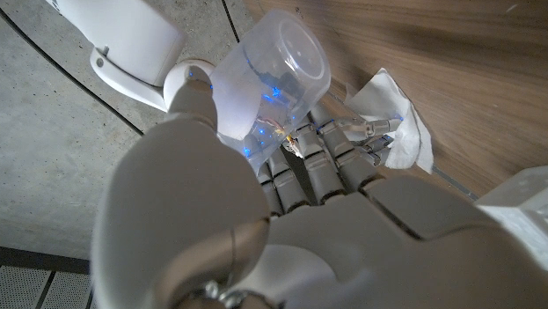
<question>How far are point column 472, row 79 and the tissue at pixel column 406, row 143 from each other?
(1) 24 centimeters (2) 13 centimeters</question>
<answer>(2)</answer>
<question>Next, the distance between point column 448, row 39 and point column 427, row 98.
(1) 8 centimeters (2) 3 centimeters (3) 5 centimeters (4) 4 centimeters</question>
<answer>(1)</answer>
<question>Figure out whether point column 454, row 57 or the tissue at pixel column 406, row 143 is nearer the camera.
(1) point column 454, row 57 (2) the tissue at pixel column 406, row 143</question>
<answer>(1)</answer>
